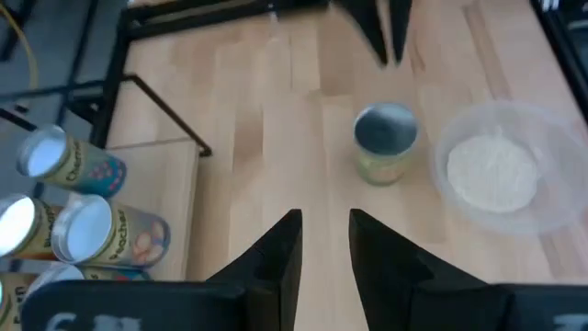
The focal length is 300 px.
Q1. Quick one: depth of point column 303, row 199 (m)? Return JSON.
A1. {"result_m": 0.408}

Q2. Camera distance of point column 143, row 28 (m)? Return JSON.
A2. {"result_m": 0.592}

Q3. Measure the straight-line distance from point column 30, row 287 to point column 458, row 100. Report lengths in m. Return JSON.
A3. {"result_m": 0.549}

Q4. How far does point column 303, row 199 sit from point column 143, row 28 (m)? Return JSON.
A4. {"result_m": 0.488}

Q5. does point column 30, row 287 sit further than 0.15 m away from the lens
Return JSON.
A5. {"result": true}

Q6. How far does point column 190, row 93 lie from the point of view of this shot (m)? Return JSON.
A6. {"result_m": 0.522}

